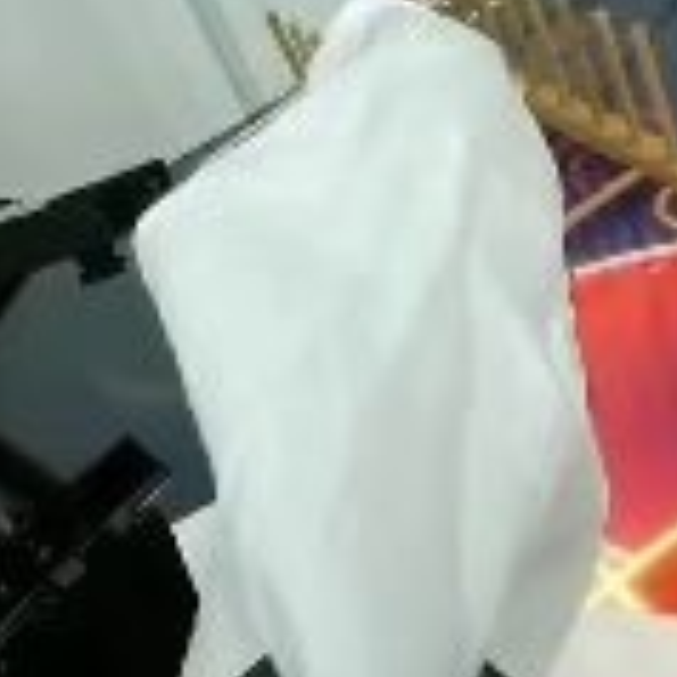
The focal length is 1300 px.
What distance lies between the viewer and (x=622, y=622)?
1.736 feet

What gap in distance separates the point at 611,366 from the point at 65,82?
941 millimetres

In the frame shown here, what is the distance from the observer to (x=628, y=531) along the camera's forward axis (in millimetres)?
594

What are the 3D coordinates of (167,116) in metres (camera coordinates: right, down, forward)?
(-0.194, -0.251, 1.524)

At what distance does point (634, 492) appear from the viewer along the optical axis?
61.4cm

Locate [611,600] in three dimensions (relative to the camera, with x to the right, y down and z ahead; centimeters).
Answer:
(12.0, 11.5, 56.1)

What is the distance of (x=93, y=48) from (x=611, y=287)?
2.898 ft

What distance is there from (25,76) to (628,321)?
925 millimetres

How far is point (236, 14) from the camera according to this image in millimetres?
1500

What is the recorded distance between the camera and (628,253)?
0.773 metres

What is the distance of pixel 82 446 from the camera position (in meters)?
0.841

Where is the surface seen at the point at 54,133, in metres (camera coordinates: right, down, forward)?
(-0.314, -0.224, 1.480)

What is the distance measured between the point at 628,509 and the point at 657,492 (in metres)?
0.016

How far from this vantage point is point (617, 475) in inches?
24.68

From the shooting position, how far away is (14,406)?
0.919m

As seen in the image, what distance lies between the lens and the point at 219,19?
149.8 centimetres
